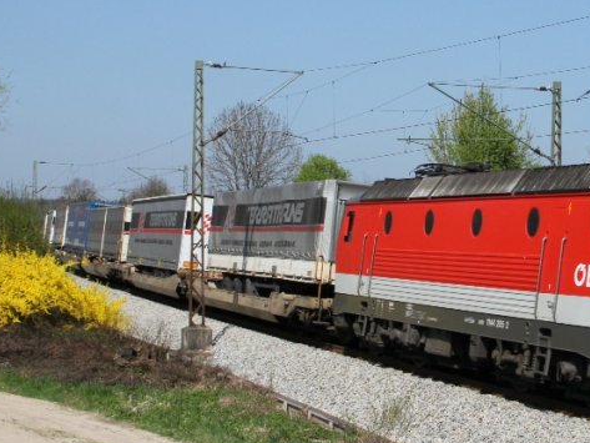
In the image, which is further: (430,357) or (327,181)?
(327,181)

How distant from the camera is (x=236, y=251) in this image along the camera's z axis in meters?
31.2

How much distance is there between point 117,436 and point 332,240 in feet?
41.3

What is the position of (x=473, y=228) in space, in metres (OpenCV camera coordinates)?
(2.75, 0.12, 16.94)

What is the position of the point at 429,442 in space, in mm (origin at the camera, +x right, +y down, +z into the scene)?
(1612, 2631, 13257)

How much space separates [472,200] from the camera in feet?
56.1

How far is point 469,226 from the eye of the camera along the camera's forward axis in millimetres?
17048

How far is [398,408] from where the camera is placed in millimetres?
13123

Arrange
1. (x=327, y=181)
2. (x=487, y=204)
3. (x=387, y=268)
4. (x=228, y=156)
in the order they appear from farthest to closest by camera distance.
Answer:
(x=228, y=156) > (x=327, y=181) > (x=387, y=268) > (x=487, y=204)

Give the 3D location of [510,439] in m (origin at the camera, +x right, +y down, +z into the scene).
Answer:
(2.54, 2.57, 12.97)

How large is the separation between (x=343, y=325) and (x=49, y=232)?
4559 cm

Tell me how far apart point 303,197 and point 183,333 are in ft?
17.0

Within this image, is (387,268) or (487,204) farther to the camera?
(387,268)

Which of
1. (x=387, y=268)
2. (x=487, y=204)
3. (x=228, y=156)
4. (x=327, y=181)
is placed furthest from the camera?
(x=228, y=156)

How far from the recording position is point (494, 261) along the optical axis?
1630cm

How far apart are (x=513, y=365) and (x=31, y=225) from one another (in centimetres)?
2417

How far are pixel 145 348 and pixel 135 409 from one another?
4.20 meters

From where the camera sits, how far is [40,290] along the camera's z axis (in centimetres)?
2038

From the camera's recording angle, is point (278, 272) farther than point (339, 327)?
Yes

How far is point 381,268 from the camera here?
20.1 metres

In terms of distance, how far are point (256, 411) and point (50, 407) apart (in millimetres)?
2575

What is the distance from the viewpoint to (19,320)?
20.2 metres

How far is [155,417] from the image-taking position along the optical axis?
45.6 ft
